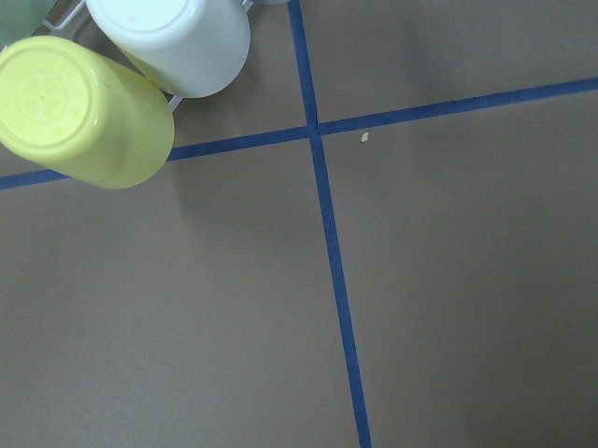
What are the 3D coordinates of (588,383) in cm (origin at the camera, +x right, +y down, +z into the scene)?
(23.8, 12.9, 35.6)

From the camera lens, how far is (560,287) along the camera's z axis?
0.353 m

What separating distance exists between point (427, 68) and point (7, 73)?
0.932ft

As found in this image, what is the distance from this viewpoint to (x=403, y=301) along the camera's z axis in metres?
0.355

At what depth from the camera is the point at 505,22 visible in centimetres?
34.4

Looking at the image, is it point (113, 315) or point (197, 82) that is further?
point (113, 315)

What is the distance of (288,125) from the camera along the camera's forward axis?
35.0cm

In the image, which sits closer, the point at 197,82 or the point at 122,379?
the point at 197,82

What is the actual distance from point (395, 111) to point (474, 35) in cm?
8.6

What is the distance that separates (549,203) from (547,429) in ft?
0.615

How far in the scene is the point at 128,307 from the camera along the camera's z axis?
35.8cm

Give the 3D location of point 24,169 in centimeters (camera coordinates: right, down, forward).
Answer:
(-22.4, -4.7, 35.3)

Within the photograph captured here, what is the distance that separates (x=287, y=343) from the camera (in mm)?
358

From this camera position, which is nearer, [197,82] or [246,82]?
[197,82]

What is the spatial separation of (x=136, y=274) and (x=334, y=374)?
7.15 inches

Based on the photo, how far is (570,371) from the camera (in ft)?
1.168

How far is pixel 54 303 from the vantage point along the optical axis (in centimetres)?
35.8

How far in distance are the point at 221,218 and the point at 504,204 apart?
8.99 inches

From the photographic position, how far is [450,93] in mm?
347

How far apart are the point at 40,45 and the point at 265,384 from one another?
283mm

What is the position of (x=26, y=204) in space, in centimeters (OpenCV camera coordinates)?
(-22.3, -1.8, 35.4)
